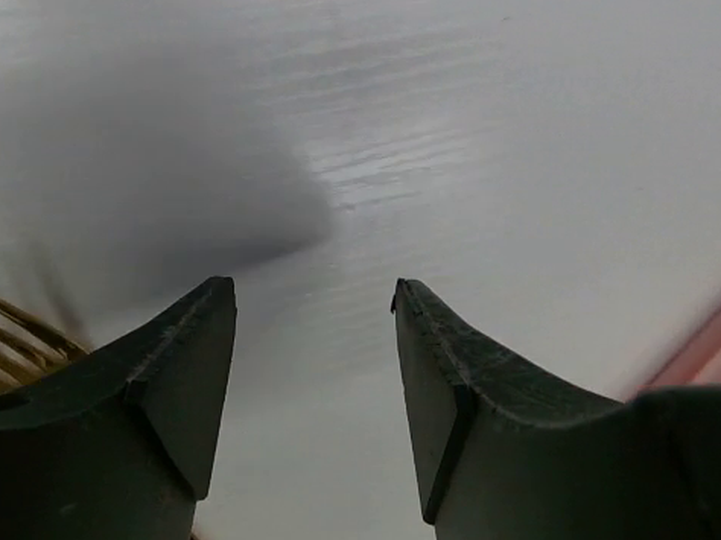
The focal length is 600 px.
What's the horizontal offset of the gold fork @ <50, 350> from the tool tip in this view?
Left by 0.063 m.
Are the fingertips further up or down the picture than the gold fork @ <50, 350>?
Up.
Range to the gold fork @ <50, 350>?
0.143 m.
